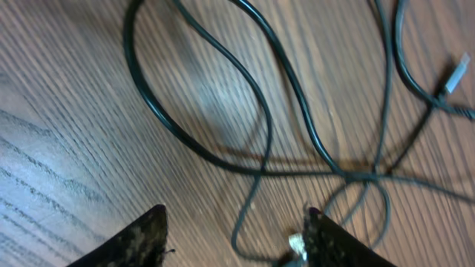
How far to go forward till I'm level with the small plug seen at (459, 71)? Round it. About 12 cm, forward only.
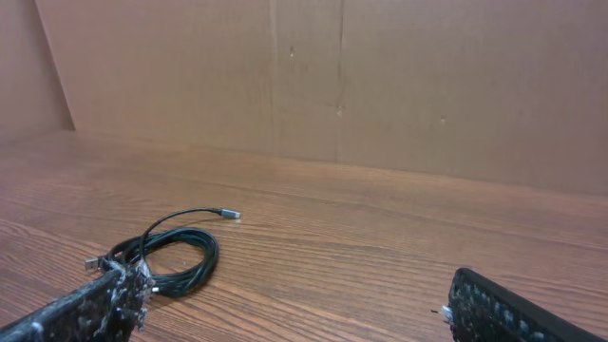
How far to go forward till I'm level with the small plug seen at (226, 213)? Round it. About 33 cm, forward only.
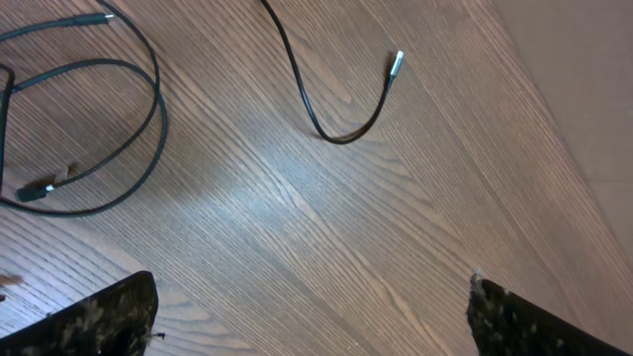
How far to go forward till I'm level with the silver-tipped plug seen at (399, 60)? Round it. About 33 cm, forward only.
